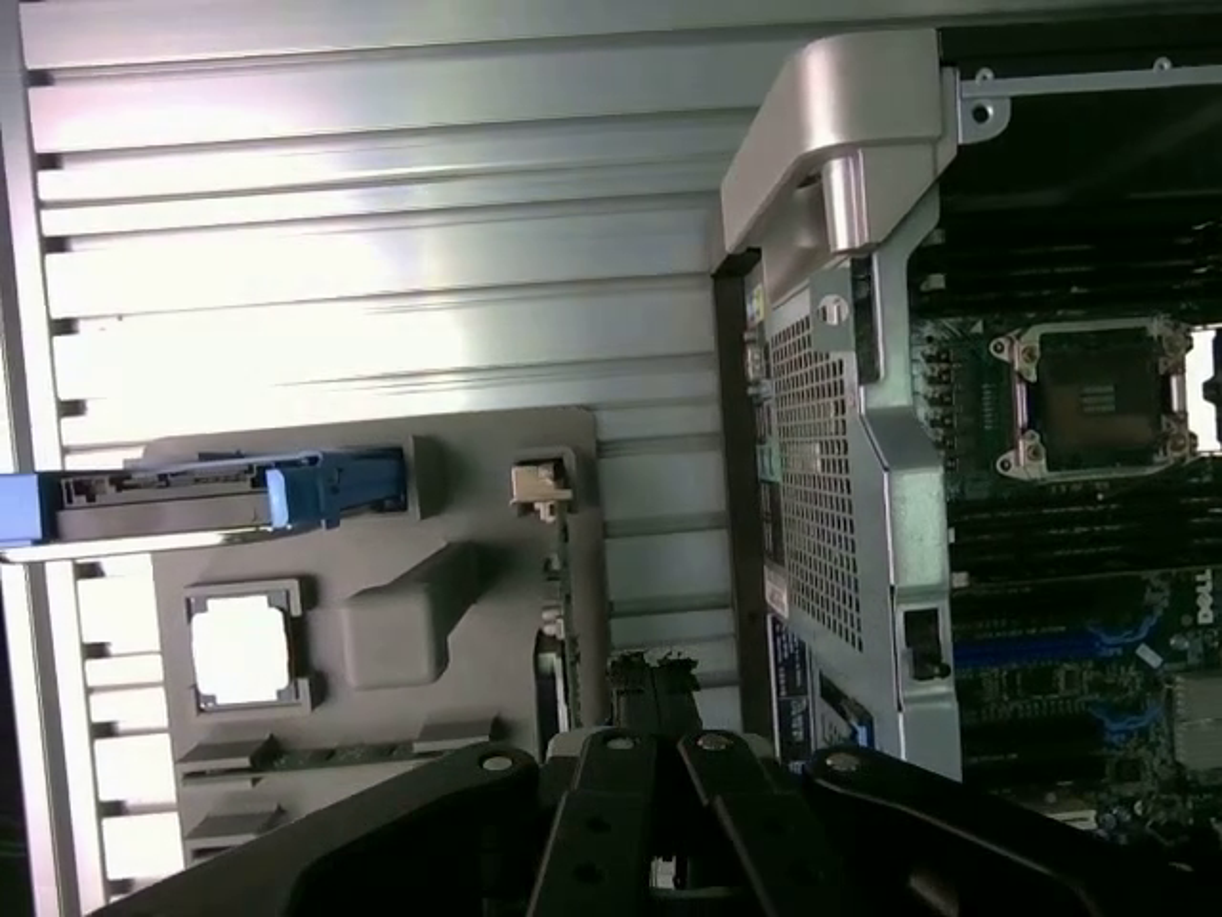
Query: Need depth of the CPU socket at (1100,386) from the camera. Give it in centimeters. Tell me briefly.
Result: Roughly 35.5 cm.
Query: Edge to edge, how wide is the CPU socket at (1100,386)? Give it in centimeters. Tell me briefly.
Result: Maybe 8.1 cm.
